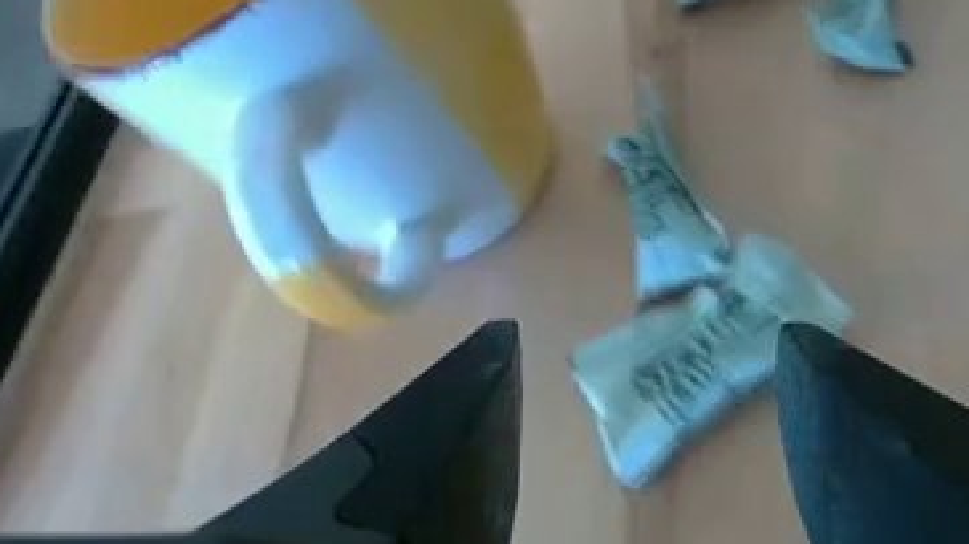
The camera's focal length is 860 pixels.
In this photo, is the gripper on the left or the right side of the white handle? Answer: Right
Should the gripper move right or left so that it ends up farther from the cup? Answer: Right
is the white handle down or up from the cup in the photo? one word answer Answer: Down
